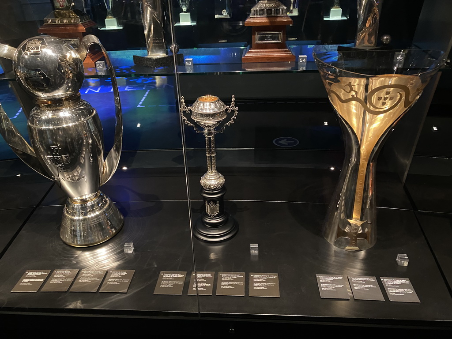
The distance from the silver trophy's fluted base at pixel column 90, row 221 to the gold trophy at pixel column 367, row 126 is 3ft.
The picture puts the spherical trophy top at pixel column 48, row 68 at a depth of 5ft.
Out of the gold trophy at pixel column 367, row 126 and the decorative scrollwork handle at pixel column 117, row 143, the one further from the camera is the decorative scrollwork handle.
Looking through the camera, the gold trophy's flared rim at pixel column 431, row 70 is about 4ft away.
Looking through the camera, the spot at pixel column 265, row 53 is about 6ft away.
